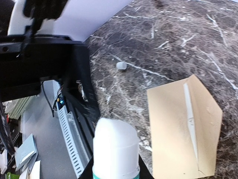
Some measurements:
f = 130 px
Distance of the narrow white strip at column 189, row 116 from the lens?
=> 22.8 centimeters
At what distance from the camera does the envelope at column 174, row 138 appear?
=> 22.6 centimeters
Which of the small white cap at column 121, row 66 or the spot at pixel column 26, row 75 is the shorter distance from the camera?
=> the spot at pixel column 26, row 75
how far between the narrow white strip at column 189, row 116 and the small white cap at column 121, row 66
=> 23.8 centimeters
